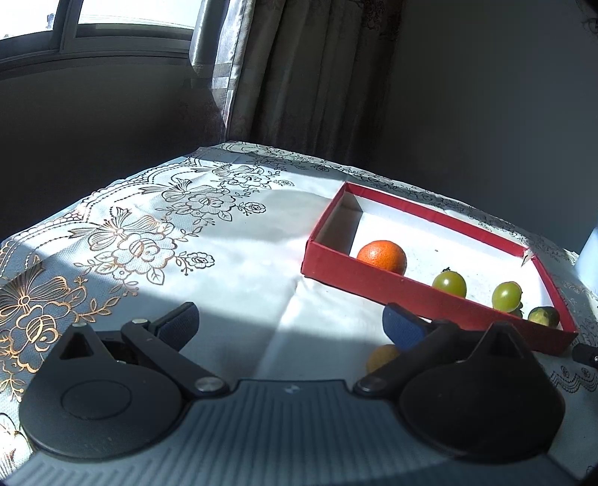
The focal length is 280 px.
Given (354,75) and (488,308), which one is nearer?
(488,308)

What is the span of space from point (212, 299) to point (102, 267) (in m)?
0.100

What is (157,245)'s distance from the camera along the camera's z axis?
0.230m

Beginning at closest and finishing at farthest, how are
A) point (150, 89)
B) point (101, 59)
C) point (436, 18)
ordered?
point (101, 59), point (150, 89), point (436, 18)

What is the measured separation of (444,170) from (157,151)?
1.167 m

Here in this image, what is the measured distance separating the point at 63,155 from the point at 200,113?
37.2 centimetres

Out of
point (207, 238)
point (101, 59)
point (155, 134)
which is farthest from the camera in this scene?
point (155, 134)

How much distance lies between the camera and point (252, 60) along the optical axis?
57.4cm

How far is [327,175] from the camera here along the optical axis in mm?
493

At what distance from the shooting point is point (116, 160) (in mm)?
605

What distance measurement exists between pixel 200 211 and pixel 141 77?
0.543 m

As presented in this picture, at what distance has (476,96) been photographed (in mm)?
931

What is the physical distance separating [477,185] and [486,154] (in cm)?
15.7

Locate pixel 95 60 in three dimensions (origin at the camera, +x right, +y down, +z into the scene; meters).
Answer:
(-0.472, -0.427, 0.444)

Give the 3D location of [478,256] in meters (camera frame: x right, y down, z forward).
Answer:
(0.262, 0.028, 0.324)

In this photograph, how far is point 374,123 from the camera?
1188mm

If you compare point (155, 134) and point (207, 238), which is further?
point (155, 134)

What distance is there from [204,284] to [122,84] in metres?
0.641

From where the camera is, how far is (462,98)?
3.176 feet

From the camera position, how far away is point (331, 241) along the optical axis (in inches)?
11.41

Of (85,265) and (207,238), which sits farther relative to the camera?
(207,238)

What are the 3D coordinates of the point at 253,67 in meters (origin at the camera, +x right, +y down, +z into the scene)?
(-0.092, -0.411, 0.584)

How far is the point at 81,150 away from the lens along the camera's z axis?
0.519 meters
